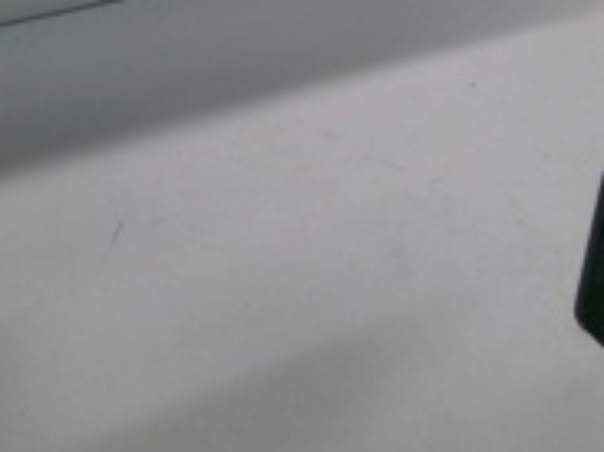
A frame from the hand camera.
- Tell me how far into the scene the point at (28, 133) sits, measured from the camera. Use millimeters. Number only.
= 129
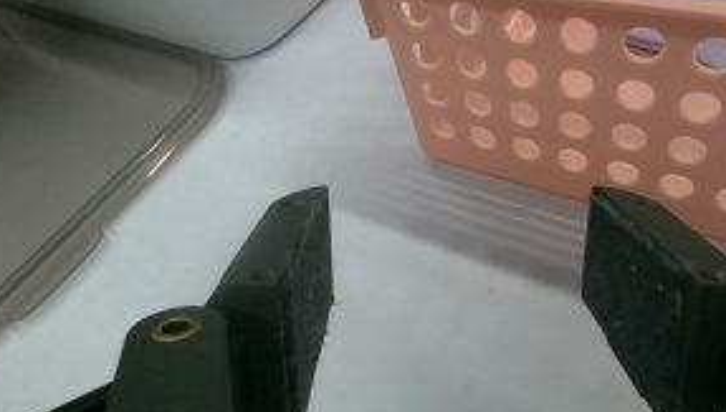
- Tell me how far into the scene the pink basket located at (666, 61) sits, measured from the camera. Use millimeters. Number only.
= 117
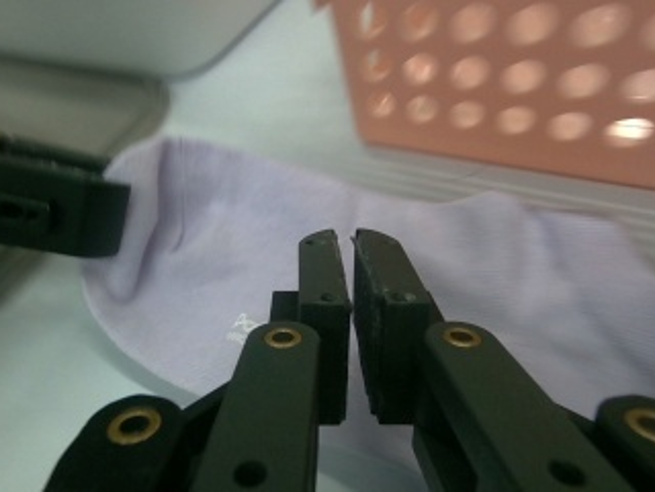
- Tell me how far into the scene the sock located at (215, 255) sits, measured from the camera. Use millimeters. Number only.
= 143
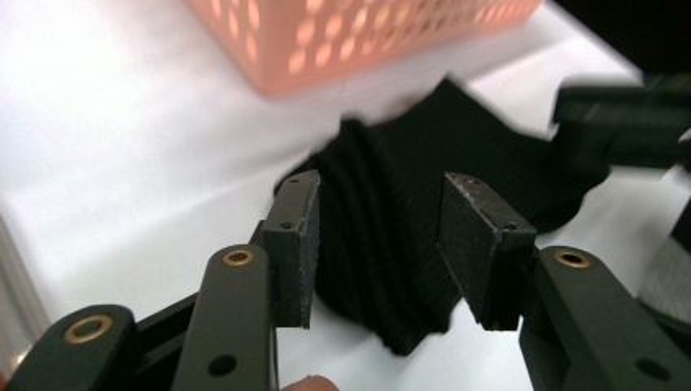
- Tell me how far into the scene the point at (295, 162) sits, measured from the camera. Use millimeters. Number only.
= 157
